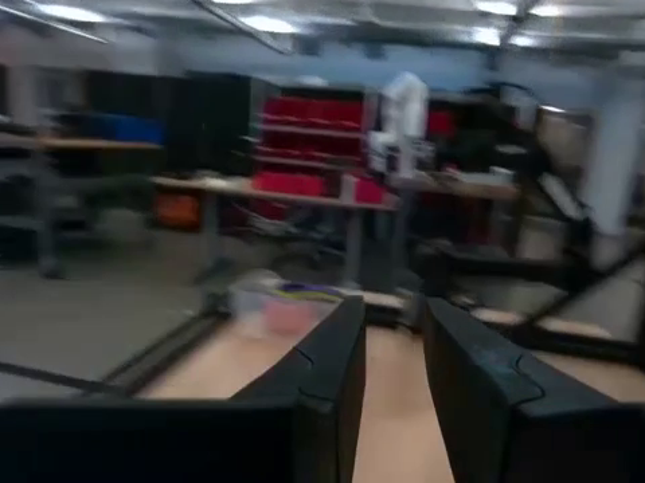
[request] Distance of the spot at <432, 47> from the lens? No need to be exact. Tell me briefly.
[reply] Maybe 5.0 m.
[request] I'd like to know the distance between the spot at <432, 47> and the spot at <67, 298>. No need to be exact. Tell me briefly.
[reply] It's about 4.5 m.
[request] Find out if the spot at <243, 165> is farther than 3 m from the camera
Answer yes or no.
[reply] yes
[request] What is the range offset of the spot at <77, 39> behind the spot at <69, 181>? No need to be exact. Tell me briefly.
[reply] Depth difference is 1.5 m.
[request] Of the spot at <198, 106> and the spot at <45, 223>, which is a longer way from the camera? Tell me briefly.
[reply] The spot at <198, 106> is the farther one.
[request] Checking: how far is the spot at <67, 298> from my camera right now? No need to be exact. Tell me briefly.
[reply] About 3.1 m from the camera.
